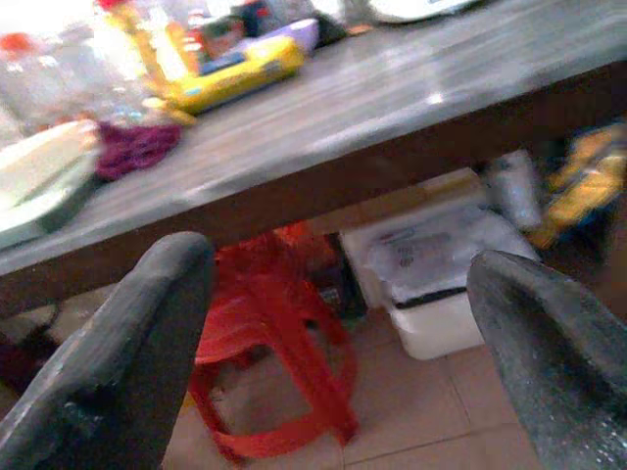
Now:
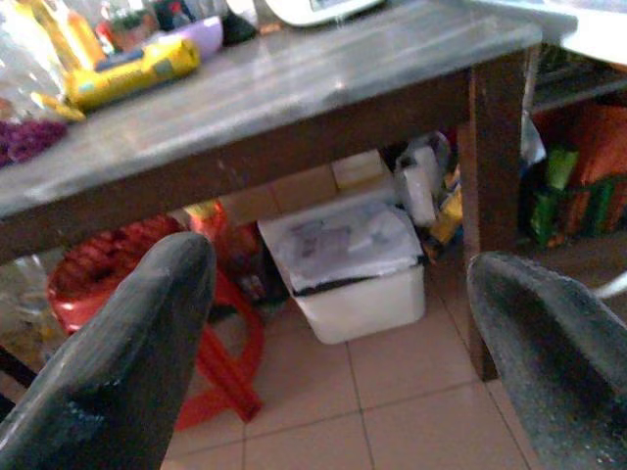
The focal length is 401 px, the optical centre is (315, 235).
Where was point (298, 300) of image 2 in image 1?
[396, 313]
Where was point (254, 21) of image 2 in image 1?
[344, 22]
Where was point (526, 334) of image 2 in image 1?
on the gripper
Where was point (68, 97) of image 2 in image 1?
[176, 102]
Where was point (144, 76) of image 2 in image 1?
[252, 78]
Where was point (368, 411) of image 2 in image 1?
[483, 433]
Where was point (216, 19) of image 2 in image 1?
[310, 20]
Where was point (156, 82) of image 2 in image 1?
[261, 84]
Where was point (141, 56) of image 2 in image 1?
[245, 59]
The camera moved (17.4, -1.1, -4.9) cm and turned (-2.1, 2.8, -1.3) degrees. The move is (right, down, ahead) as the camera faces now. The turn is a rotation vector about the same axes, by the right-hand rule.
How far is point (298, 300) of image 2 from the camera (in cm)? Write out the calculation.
Match in image 1: (396, 313)
Lens distortion: small
Without the rotation = (396, 313) rotated by (2.1, -2.8, 1.3) degrees = (374, 299)
Disparity in x = 374 − 298 = 76 px
Pixels from centre = 374 − 315 = 59 px
Depth = (focal length × move right − pixels from centre × move ahead) ÷ disparity = (401 × 17.4 − 59 × (-4.9)) ÷ 76 = (6977.4 − (-289.1)) ÷ 76 = 7266.5 ÷ 76 = 95.6 cm
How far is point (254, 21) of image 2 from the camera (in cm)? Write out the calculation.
Match in image 1: (344, 22)
Lens distortion: small
Without the rotation = (344, 22) rotated by (2.1, -2.8, 1.3) degrees = (330, 4)
Disparity in x = 330 − 254 = 76 px
Pixels from centre = 330 − 315 = 15 px
Depth = (focal length × move right − pixels from centre × move ahead) ÷ disparity = (401 × 17.4 − 15 × (-4.9)) ÷ 76 = (6977.4 − (-73.5)) ÷ 76 = 7050.9 ÷ 76 = 92.8 cm
